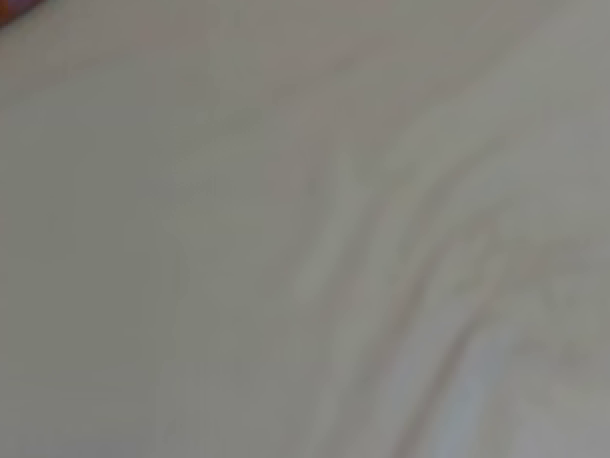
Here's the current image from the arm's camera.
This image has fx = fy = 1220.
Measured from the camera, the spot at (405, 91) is 50.5 cm away.
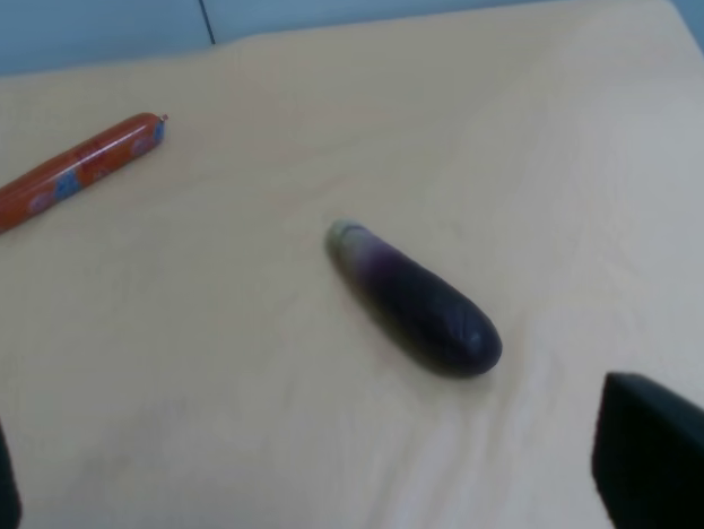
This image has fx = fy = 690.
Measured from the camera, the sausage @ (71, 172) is 53.1 cm away.
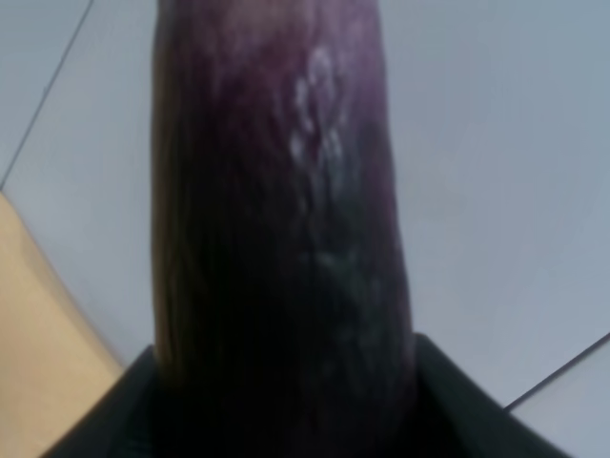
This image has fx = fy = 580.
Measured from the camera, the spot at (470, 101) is 30.9 cm away.
